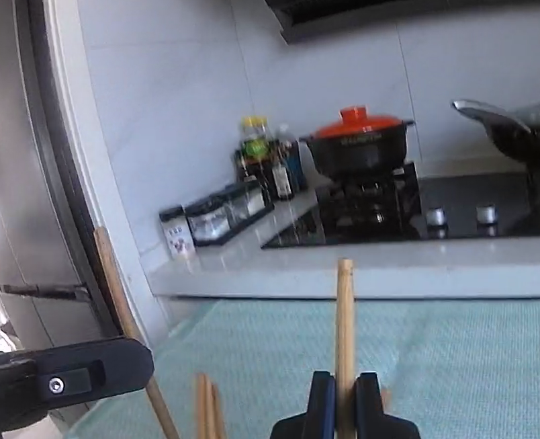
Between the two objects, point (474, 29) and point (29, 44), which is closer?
point (29, 44)

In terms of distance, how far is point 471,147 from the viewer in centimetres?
97.9

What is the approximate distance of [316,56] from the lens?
3.639 feet

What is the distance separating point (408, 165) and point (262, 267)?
0.426 meters

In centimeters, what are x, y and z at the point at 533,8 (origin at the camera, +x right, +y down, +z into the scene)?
(61.3, -55.7, 77.5)

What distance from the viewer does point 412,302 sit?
0.561 meters

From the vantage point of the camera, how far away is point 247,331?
0.627 meters

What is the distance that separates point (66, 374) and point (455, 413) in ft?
1.210

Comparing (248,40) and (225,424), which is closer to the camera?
(225,424)

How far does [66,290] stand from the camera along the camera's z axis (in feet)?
3.243

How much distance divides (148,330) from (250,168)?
1.697 ft

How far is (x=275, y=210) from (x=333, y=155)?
0.954 feet

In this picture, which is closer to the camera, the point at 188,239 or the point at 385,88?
the point at 188,239

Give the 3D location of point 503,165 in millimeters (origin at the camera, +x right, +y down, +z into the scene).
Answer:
(584, -153, 927)

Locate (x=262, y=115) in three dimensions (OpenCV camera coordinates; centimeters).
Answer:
(-2.8, -32.0, 124.7)

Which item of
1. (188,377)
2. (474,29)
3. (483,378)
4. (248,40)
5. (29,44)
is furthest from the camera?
(248,40)

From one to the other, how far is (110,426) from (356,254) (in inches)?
18.02

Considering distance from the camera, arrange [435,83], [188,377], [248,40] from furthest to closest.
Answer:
1. [248,40]
2. [435,83]
3. [188,377]

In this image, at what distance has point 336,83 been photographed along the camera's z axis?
1108 mm

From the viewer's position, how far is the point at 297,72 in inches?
45.32

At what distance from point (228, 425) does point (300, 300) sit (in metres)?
0.278

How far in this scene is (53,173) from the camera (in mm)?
819

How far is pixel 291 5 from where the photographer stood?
3.155 ft
